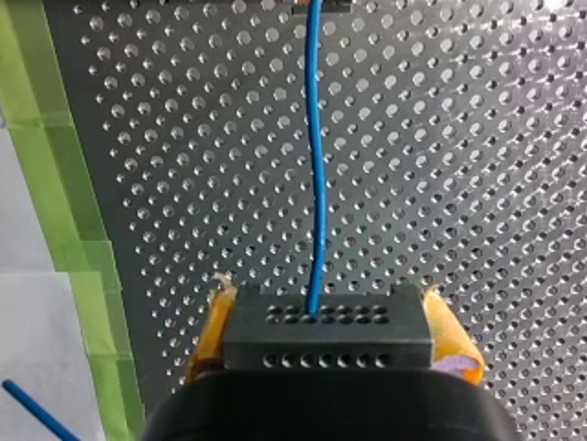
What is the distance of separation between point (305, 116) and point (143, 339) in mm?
239

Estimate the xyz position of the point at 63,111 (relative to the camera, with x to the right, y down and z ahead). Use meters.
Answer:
(-0.168, -0.080, 0.417)

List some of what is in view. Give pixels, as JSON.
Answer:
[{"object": "cable", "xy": [318, 166]}]

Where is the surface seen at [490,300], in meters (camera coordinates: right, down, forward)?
(0.165, 0.067, 0.454)

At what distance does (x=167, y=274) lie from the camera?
1.513ft

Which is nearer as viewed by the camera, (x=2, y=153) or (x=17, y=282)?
(x=2, y=153)

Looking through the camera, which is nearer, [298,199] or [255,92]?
[255,92]

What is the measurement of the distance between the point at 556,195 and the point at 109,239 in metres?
0.354

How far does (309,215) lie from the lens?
0.435 meters

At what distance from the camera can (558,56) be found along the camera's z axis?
382 millimetres

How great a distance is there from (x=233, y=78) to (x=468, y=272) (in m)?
0.240

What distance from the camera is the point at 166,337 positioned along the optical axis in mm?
483

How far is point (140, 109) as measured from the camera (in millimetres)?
414

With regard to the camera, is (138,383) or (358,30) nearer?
(358,30)

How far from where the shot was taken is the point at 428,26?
380 mm

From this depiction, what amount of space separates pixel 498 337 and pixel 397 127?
0.670 ft

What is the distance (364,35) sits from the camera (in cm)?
38.5

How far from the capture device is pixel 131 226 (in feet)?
1.471
